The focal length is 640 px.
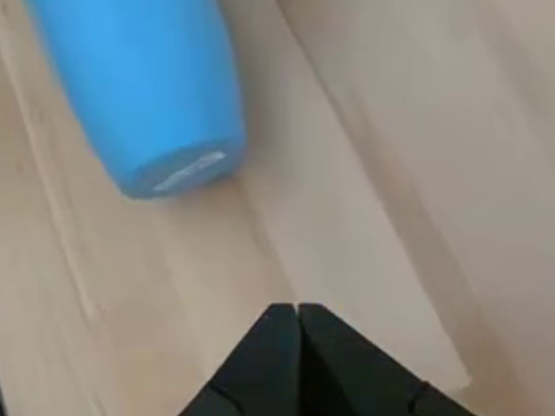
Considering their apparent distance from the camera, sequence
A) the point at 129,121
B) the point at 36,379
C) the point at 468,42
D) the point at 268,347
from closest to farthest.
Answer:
the point at 268,347, the point at 129,121, the point at 468,42, the point at 36,379

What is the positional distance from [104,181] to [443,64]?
0.155 meters

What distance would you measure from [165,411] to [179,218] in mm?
80

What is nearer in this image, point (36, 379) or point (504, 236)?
point (504, 236)

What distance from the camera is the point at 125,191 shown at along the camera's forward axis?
23.4 centimetres

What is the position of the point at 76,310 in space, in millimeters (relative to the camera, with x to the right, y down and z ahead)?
(-91, 46, 283)

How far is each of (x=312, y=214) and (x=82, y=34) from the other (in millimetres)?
109

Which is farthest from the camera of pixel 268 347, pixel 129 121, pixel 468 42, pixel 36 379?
pixel 36 379

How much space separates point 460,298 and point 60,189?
18.6 cm

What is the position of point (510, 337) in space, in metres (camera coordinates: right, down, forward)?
(0.080, 0.045, 0.224)

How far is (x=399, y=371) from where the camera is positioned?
8.0 cm

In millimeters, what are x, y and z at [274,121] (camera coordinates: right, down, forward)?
(-2, -36, 270)

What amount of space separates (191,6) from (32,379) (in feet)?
0.585

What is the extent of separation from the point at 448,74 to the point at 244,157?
0.087 meters

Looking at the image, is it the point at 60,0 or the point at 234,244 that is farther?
the point at 234,244

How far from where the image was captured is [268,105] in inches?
10.72

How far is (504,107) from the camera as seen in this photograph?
241 mm

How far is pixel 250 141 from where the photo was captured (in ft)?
0.891

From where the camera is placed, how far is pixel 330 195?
0.256 m

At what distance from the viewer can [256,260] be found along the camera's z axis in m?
0.260

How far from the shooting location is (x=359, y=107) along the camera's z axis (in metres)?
0.259

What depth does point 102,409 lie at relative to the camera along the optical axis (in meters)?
0.269

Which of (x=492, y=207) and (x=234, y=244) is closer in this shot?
(x=492, y=207)
